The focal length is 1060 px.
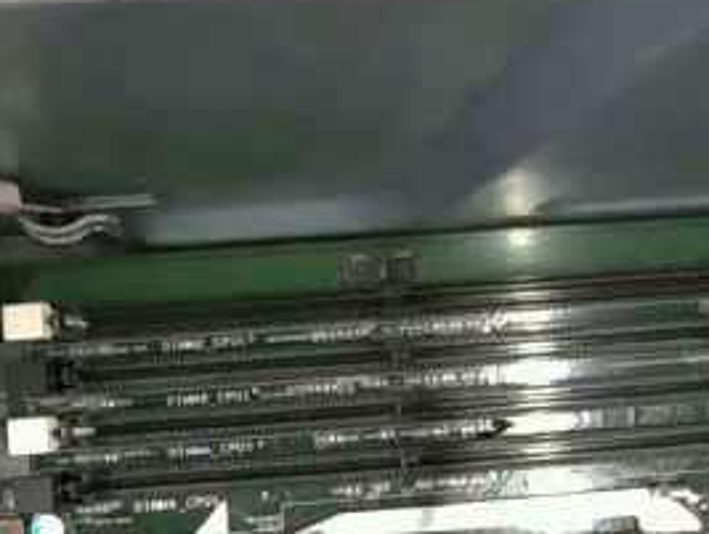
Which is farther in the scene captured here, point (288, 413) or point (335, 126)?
point (288, 413)

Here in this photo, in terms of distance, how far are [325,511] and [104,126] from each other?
0.099 metres

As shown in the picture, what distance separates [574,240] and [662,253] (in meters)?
0.018

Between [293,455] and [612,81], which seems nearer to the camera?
[612,81]

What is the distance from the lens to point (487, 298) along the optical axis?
21.4 cm

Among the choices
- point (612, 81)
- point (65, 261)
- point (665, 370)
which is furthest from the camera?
point (665, 370)

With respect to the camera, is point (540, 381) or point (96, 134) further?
point (540, 381)

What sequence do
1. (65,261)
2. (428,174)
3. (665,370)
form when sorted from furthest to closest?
(665,370) > (65,261) > (428,174)

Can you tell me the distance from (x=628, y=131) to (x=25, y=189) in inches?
3.50

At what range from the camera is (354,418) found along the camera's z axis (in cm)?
20.5

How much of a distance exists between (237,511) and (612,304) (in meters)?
0.084

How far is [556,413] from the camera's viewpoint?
0.214 meters

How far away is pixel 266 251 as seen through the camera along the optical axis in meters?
0.207

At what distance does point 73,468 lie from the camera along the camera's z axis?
190mm

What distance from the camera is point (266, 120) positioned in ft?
0.442

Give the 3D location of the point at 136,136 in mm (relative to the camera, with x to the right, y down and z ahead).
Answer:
(-29, -17, 137)

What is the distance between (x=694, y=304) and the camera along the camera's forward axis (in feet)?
0.728

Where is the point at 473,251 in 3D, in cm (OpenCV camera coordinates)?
(2.3, -0.3, 21.5)

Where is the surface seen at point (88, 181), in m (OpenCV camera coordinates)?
(-0.042, -0.013, 0.162)

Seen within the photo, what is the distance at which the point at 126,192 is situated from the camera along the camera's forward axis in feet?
0.561

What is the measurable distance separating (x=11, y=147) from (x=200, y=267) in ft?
0.230

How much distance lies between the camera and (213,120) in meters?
0.133

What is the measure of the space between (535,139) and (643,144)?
0.064 feet
